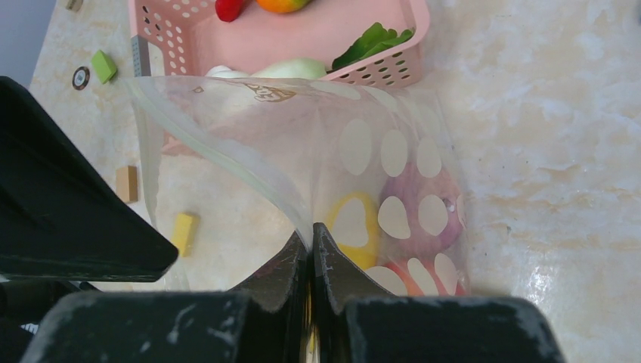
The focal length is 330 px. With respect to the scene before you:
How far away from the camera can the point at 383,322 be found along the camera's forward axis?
3.3cm

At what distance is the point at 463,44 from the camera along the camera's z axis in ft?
1.00

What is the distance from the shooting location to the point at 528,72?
0.28 m

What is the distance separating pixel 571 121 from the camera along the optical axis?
26.5cm

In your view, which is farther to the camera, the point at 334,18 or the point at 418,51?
the point at 334,18

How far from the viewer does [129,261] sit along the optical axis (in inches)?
3.87

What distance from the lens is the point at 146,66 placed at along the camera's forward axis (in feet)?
1.19

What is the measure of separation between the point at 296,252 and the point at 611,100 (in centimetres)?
29.6

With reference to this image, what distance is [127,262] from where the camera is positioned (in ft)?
0.32

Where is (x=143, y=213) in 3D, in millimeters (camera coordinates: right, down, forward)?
(-238, 40, 437)

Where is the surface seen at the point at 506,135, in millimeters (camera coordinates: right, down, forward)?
(162, -42, 283)

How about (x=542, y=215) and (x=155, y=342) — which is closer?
(x=155, y=342)

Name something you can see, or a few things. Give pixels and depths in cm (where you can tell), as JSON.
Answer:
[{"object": "orange-green mango", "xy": [283, 4]}, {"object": "red chili", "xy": [229, 7]}, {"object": "zipper", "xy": [234, 170]}, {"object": "pink basket", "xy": [378, 64], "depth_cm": 26.6}]

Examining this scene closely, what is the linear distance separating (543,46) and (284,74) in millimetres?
230

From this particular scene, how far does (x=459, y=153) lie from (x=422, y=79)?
3.23 inches

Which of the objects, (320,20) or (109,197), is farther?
(320,20)

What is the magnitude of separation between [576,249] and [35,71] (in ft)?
2.74

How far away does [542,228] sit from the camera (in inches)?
10.39
